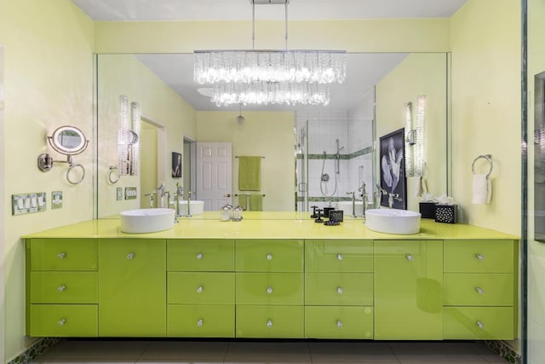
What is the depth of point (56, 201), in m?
2.037
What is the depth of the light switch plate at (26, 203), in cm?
179.3
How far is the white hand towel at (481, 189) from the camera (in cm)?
190.2
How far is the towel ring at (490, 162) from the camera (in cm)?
194.0
